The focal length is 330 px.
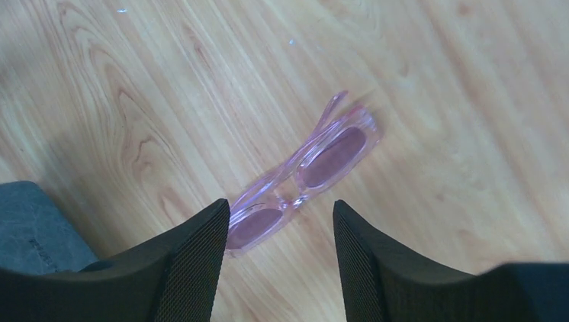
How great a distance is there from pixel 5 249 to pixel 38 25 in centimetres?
16.3

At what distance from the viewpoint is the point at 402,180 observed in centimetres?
22.9

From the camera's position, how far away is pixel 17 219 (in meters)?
0.215

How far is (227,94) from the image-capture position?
23.7 centimetres

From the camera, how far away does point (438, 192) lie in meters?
0.227

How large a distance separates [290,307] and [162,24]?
0.759ft

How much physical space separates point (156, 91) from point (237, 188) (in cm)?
9.3

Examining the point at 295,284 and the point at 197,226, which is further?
the point at 295,284

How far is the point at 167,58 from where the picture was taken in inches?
9.43

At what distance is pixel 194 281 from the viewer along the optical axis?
0.322ft

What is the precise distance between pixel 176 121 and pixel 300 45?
0.106 m

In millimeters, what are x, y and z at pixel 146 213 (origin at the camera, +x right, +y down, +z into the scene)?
(-107, 41, 258)

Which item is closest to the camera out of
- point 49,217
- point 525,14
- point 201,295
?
point 201,295

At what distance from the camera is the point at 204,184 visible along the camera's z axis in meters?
0.248

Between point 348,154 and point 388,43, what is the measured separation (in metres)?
0.080

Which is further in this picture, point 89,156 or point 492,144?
point 89,156

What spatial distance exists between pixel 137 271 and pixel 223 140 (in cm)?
17.8

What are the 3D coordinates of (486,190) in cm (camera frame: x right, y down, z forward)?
(14.0, 2.0, 22.2)

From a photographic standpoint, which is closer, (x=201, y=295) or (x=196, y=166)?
(x=201, y=295)

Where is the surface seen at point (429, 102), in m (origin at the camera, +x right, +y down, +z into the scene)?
(0.098, -0.040, 0.220)

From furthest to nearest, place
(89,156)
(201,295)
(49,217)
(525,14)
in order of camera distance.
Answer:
(89,156) → (49,217) → (525,14) → (201,295)

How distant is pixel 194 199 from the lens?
0.823 feet

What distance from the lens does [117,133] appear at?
252 mm
